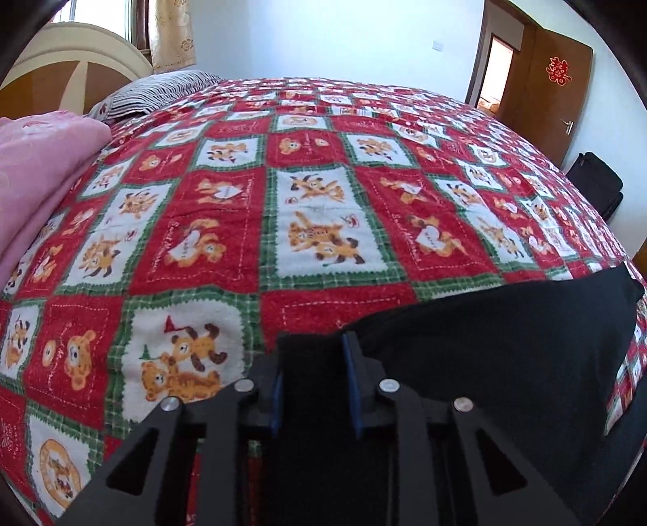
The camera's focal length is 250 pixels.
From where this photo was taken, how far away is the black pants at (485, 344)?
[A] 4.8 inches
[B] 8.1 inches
[A] 4.8 inches
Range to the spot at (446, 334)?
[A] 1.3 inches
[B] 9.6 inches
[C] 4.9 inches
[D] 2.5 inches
[C] 4.9 inches
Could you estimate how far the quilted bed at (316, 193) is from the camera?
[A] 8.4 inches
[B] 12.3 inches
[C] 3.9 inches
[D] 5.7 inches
[A] 8.4 inches
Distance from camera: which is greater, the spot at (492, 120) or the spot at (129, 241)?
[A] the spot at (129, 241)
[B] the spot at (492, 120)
[B] the spot at (492, 120)
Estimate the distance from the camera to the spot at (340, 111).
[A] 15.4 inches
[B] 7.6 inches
[A] 15.4 inches
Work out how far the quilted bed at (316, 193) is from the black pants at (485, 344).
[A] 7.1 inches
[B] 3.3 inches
[A] 7.1 inches
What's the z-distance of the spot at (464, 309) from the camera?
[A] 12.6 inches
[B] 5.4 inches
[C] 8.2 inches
[B] 5.4 inches
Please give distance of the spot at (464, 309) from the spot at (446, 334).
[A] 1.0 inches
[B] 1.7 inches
[A] 1.0 inches
